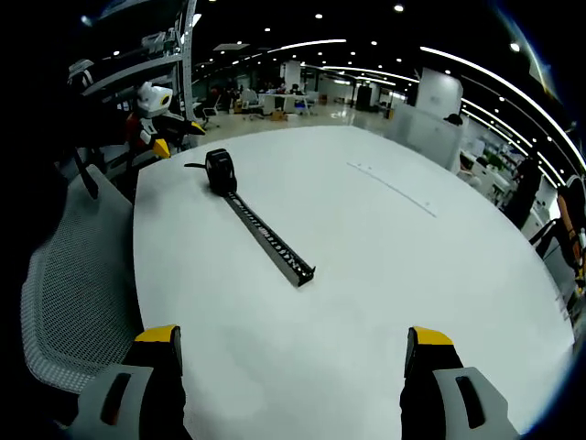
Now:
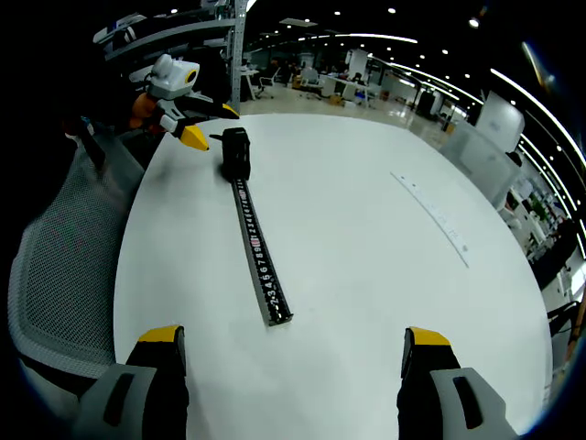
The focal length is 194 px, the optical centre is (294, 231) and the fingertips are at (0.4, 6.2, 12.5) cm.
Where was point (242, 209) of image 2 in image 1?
[240, 212]
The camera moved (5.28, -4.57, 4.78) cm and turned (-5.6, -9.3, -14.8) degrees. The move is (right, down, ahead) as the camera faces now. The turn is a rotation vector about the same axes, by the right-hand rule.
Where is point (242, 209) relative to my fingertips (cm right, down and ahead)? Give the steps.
Same point in image 1: (240, 212)
Lens distortion: small
Without the rotation = (240, 212) rotated by (5.6, 9.3, 14.8) degrees = (281, 185)
Parallax in x = 281 - 242 = 39 px
Pixels from centre = 281 - 294 = -13 px
Depth = (focal length × move right - pixels from centre × move ahead) / parallax = (194 × 5.28 - (-13) × 4.78) / 39 = (1024.32 - (-62.14)) / 39 = 1086.46 / 39 = 27.9 cm
Right of the camera ≈ -7.8 cm
Down from the camera ≈ -3.3 cm
From the fingertips = (right, down, depth) - fingertips = (-7.8, -3.3, 27.9) - (0.4, 6.2, 12.5) = (-8.2, -9.5, 15.4) cm
Between the fingers? no
